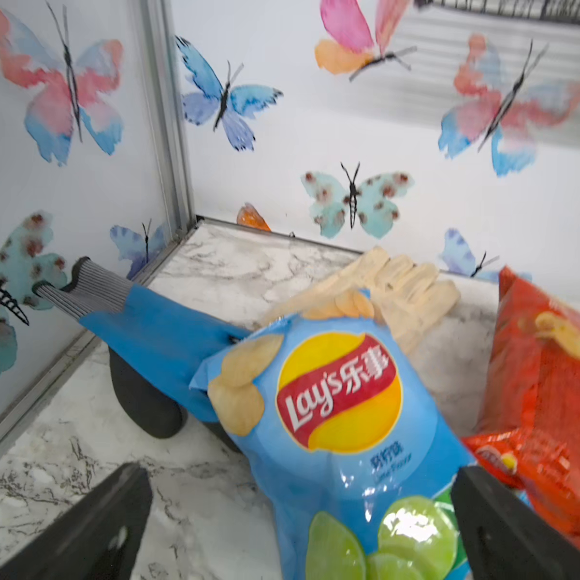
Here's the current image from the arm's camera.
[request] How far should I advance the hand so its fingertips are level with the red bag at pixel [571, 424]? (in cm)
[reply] 8.0 cm
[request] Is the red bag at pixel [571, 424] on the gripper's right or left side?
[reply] right
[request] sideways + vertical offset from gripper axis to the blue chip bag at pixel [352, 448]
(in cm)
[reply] right 2.8 cm, then down 5.9 cm
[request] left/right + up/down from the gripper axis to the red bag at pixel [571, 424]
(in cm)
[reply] right 16.4 cm, then down 6.6 cm
